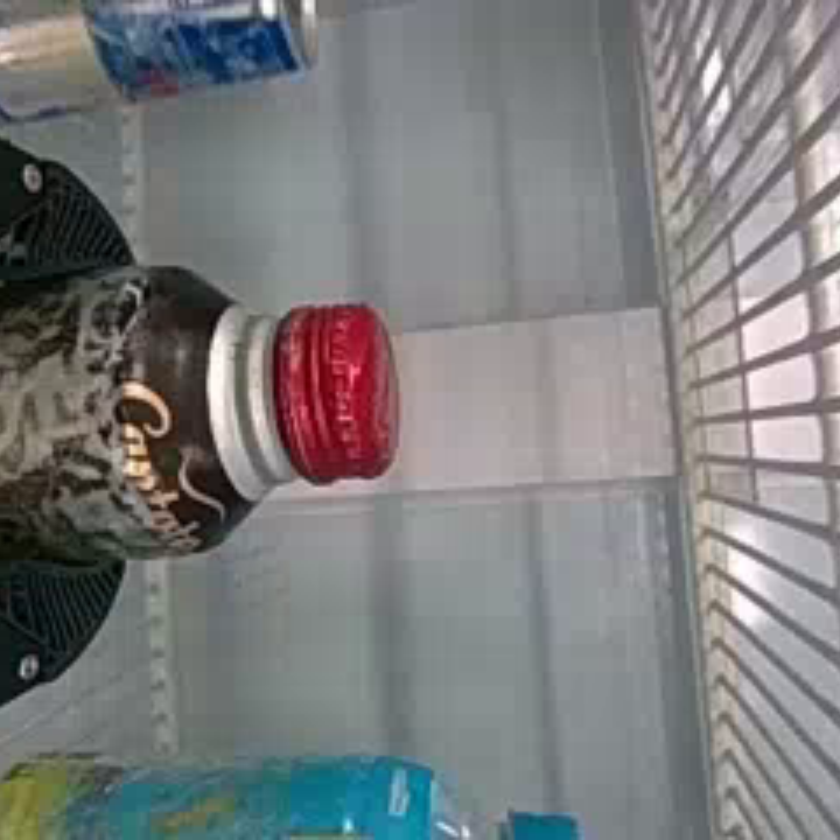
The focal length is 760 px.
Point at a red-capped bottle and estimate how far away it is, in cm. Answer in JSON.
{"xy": [68, 421], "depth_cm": 12.8}
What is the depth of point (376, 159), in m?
0.415
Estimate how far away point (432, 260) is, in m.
0.407
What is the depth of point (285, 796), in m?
0.243
